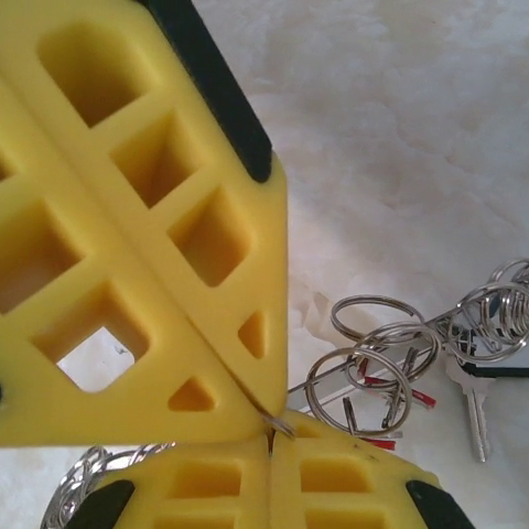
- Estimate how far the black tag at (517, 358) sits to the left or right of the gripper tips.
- Right: 11.3 centimetres.
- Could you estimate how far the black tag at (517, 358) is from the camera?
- 19.7 centimetres.
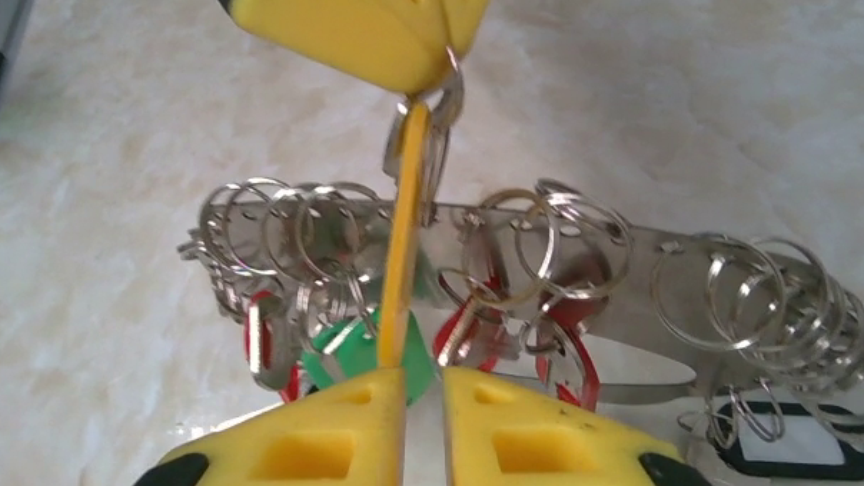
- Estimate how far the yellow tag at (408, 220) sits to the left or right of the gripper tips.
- Left: 0.3 centimetres.
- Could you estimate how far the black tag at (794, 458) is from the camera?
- 17.6 centimetres.
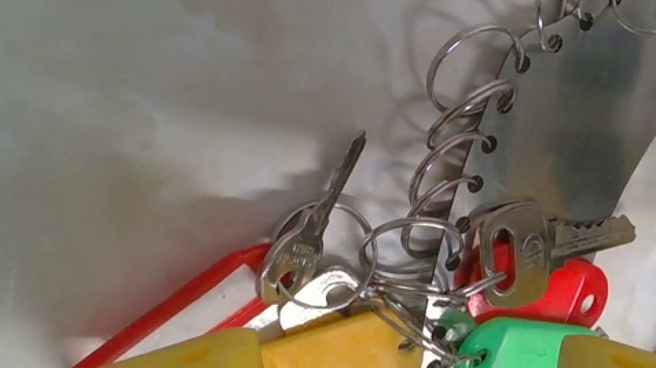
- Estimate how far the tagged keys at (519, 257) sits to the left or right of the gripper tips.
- Right: 2.6 centimetres.
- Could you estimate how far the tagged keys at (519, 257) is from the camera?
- 12.9 centimetres.
